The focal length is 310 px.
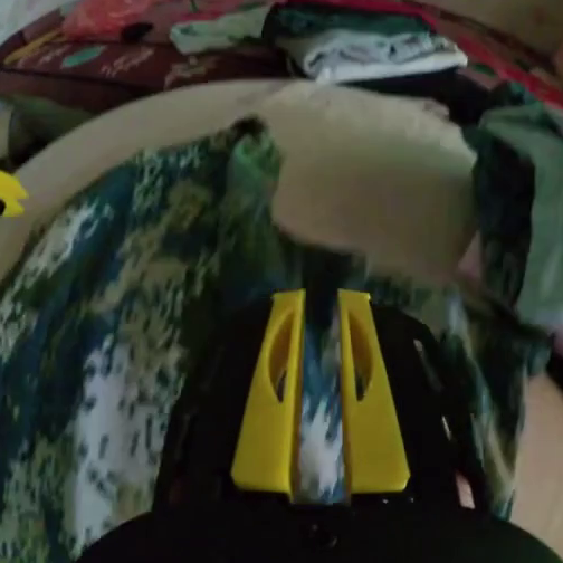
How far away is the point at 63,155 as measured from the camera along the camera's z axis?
43.7 cm

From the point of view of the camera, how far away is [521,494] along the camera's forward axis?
0.201 meters

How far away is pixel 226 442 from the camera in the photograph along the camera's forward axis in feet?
0.219

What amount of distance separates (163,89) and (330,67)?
402 millimetres

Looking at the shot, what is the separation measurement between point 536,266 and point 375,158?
0.284m

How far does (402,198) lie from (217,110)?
1.094 feet

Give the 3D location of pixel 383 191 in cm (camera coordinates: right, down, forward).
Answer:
(13.0, -11.8, 38.1)

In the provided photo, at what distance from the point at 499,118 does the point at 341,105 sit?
282 mm

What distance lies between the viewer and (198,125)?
1.492 feet

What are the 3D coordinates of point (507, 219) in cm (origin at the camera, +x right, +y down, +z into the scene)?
(22.4, -6.5, 25.8)

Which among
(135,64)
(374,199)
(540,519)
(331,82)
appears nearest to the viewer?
(540,519)

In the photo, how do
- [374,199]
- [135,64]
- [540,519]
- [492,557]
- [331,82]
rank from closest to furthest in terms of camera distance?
[492,557] → [540,519] → [374,199] → [331,82] → [135,64]

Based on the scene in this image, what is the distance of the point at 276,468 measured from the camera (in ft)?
0.197

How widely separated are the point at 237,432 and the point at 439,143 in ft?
1.723

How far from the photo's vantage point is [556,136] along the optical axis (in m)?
0.195

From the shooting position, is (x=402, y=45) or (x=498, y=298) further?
(x=402, y=45)

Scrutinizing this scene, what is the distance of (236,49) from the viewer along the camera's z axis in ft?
2.421

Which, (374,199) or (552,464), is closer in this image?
(552,464)

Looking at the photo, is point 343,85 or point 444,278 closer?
point 444,278

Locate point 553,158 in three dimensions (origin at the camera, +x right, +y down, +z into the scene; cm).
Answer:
(22.6, -11.0, 18.9)

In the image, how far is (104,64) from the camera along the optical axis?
770 mm

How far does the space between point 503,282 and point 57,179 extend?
1.964 feet

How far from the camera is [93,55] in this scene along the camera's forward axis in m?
0.825
